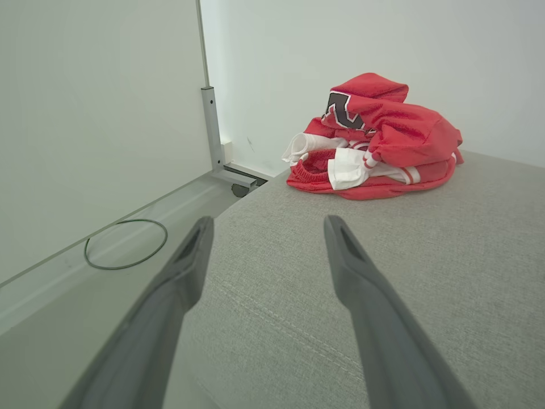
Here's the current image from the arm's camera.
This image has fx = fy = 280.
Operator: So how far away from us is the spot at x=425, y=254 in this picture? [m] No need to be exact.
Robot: Around 0.27 meters.
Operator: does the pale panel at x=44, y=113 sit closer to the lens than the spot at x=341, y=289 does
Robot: No.
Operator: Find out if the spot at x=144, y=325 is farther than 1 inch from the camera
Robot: Yes.
